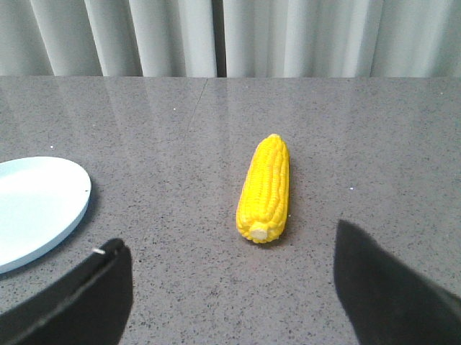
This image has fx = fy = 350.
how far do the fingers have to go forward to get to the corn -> approx. 21.5 centimeters
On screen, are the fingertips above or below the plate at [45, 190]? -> below
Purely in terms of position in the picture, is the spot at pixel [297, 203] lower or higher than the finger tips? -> higher
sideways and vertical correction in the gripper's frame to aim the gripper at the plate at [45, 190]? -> 23.1 centimeters left, 11.5 centimeters down
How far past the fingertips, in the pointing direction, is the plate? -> approx. 30.3 centimeters
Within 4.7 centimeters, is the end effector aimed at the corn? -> nope
